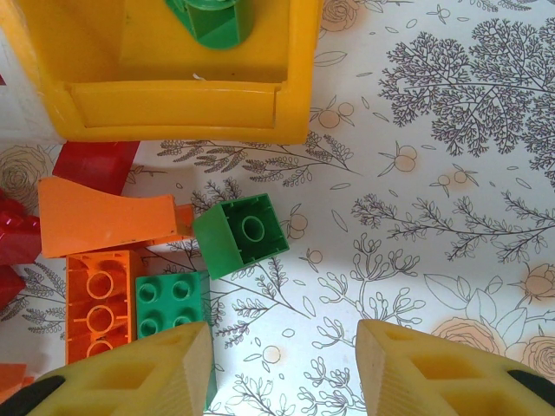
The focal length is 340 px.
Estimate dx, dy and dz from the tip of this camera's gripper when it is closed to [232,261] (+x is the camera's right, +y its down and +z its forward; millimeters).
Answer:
(-22, -12, 59)

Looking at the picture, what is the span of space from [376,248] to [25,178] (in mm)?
201

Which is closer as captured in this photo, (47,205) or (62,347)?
(47,205)

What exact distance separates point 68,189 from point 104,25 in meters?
0.09

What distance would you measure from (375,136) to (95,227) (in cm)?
14.9

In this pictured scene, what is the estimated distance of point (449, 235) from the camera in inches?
6.99

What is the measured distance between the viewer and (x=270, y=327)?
6.90 inches

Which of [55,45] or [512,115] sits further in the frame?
[512,115]

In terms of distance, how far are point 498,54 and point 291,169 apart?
0.14 m

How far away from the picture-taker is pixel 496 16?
193 millimetres

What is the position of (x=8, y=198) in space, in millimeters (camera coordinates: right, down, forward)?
(-148, -5, 182)

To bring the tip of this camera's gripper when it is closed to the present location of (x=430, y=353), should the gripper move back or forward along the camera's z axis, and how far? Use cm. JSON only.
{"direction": "back", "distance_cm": 2.2}

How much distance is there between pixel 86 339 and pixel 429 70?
0.23m

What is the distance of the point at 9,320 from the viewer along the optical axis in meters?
0.18

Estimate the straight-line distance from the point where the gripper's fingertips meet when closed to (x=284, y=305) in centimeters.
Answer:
8.5

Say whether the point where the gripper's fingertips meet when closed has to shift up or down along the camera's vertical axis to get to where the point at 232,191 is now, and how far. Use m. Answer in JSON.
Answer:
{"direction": "up", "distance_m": 0.045}

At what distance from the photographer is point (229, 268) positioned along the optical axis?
0.15m

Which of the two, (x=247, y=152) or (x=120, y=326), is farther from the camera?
(x=247, y=152)

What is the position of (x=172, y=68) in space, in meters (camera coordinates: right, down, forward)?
(-0.062, -0.081, 0.194)

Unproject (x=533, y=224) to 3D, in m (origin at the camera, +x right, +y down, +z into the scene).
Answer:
(0.134, 0.009, 0.176)

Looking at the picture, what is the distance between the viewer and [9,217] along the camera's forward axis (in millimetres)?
161

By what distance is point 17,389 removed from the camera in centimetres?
15.9

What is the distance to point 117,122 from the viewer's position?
0.16 meters

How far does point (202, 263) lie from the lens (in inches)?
7.14

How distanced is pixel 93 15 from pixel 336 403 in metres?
0.23
